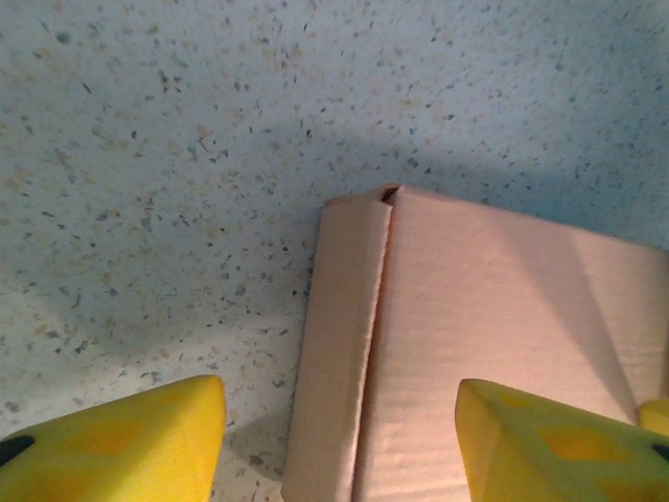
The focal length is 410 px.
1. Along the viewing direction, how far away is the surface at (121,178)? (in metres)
0.122 m
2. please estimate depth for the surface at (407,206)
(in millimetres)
112 mm
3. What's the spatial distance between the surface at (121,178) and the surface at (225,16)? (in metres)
0.064 m
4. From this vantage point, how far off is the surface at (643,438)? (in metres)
0.064 m
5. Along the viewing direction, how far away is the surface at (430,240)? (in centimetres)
11.5 cm
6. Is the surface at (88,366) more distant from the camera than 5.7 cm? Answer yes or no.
Yes
